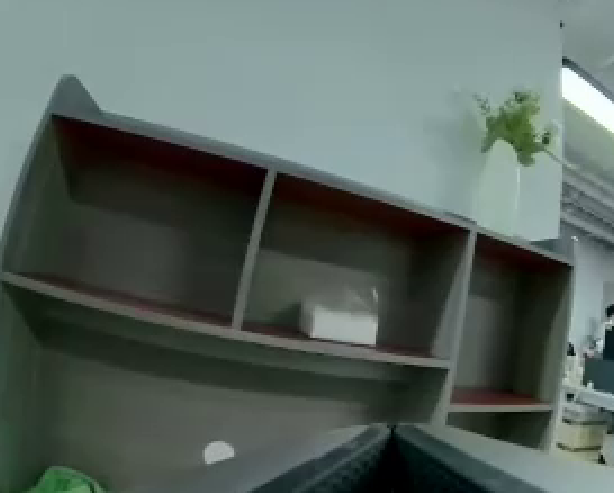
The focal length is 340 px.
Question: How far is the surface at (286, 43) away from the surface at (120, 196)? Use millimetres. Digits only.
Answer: 396

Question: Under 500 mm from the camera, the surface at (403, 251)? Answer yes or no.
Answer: No.

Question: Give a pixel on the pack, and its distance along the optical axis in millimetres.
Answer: (336, 323), 461 mm

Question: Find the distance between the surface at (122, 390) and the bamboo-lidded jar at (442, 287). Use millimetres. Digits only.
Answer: Not in frame.

